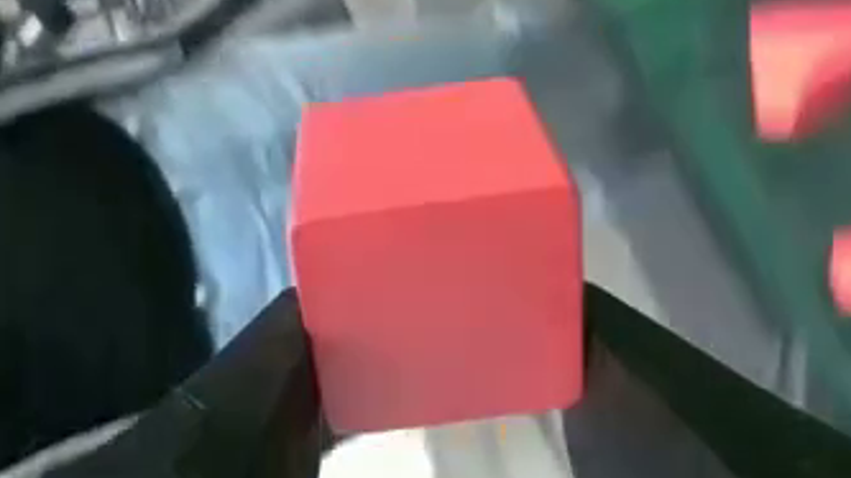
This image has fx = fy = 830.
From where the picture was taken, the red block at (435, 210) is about 9 centimetres away.
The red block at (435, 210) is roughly 3 centimetres across.
